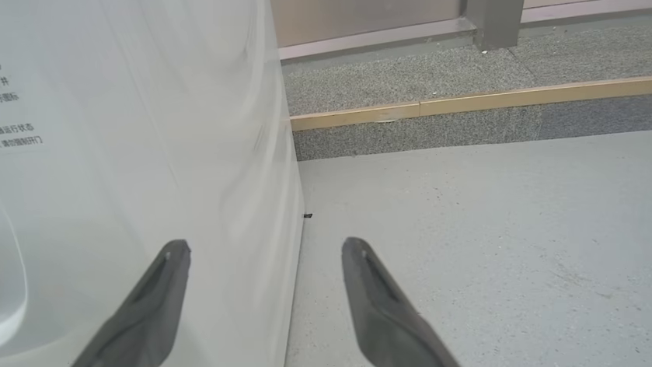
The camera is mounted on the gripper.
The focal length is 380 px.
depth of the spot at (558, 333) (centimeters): 53
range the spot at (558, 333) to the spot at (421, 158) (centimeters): 43
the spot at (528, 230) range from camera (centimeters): 68
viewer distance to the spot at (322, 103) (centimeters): 88
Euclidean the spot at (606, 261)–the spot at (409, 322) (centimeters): 67
